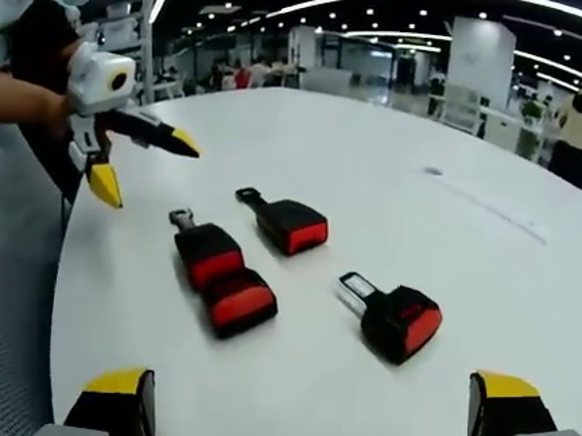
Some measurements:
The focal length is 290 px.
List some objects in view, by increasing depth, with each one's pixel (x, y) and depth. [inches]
- black red seatbelt buckle: [398, 323], 7.1 in
- black red seatbelt buckle: [237, 302], 7.7 in
- black red seatbelt buckle: [206, 252], 9.2 in
- black red seatbelt buckle: [291, 226], 10.8 in
- white chair: [461, 108], 107.7 in
- white pillar: [481, 51], 145.1 in
- white chair: [171, 89], 163.5 in
- white pillar: [422, 58], 193.2 in
- white pillar: [302, 42], 211.5 in

